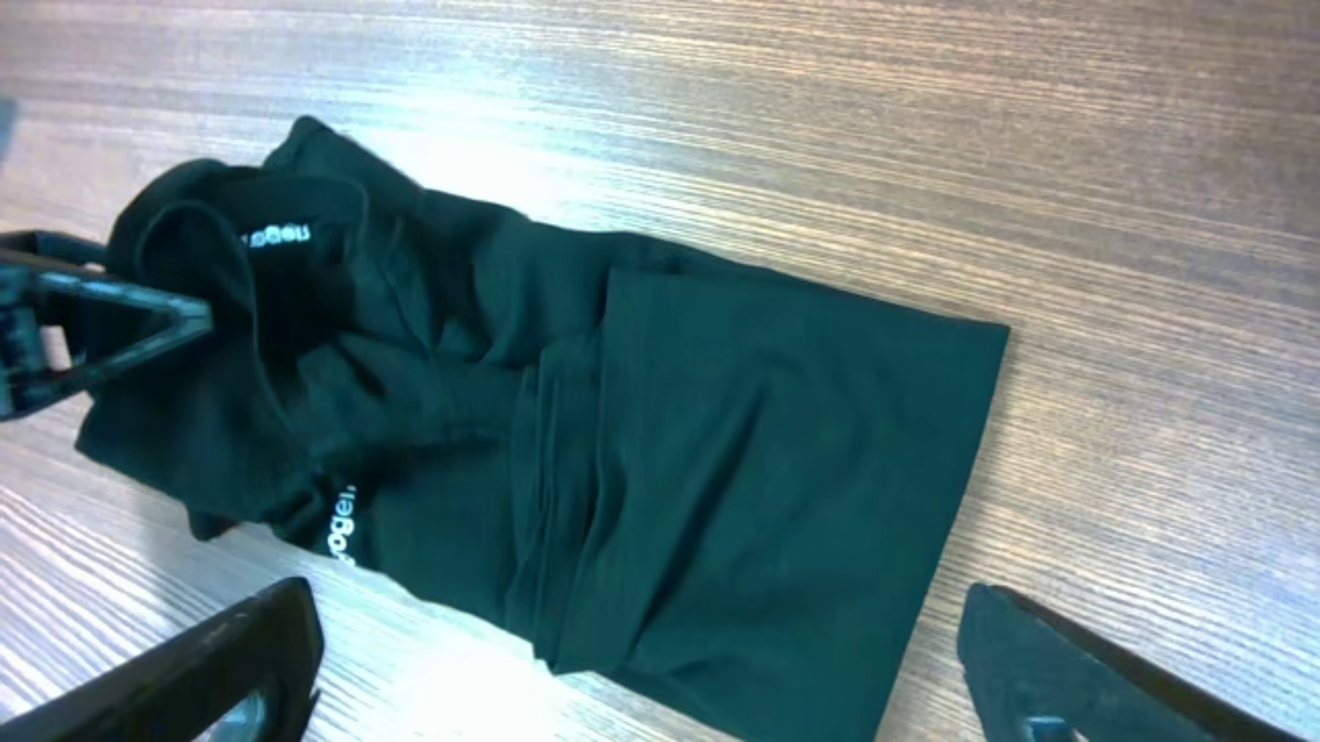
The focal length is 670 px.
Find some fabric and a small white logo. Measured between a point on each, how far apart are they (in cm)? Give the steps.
Fabric: pixel (607, 431), depth ≈ 29.0 cm
Small white logo: pixel (295, 233), depth ≈ 31.7 cm
Gap in the image plane ≈ 17.6 cm
Depth gap = 31.7 - 29.0 = 2.7 cm
Distance = √(gap in the image plane² + depth gap²) = √(17.6² + 2.7²) = 17.8 cm
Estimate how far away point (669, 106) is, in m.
0.311
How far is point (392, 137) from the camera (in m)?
0.355
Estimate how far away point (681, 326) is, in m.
0.284
